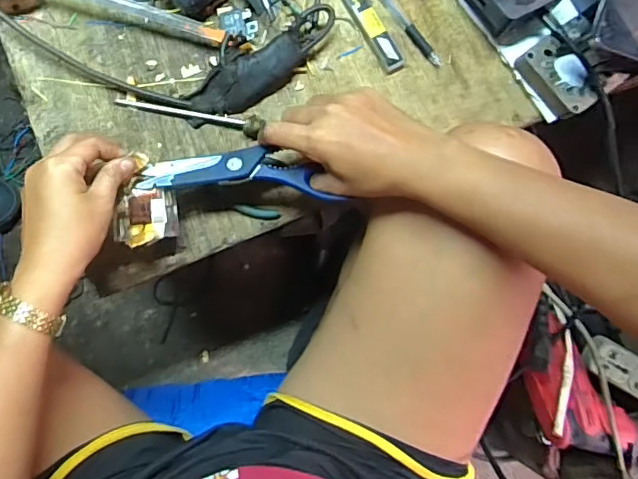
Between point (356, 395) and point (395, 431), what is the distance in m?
0.040

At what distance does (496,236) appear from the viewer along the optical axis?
15.57 inches

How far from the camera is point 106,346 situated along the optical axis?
0.775 metres

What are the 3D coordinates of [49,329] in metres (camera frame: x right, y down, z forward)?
(-0.189, 0.064, 0.356)

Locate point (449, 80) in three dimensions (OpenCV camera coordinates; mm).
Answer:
(127, -160, 542)

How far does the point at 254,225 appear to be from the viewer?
505 mm

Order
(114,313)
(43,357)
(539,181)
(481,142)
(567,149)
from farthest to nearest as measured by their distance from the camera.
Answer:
(114,313) > (567,149) > (481,142) > (539,181) > (43,357)

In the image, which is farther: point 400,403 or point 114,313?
point 114,313

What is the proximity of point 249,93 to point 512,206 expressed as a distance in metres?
0.250

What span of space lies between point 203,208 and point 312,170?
117mm

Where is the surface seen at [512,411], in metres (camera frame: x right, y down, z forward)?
(0.250, 0.224, 0.814)

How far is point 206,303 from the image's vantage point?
31.73 inches

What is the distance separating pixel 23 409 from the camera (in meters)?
0.336

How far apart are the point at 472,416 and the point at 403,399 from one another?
61mm

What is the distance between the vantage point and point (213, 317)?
0.808 metres

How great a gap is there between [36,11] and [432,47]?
405 millimetres

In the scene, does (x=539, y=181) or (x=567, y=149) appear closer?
(x=539, y=181)

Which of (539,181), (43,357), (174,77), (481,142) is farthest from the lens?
(174,77)

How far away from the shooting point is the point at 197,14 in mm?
485

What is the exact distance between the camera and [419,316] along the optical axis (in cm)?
45.7

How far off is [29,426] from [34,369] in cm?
3.6

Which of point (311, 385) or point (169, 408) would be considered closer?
point (311, 385)

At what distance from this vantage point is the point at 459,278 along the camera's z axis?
0.440m
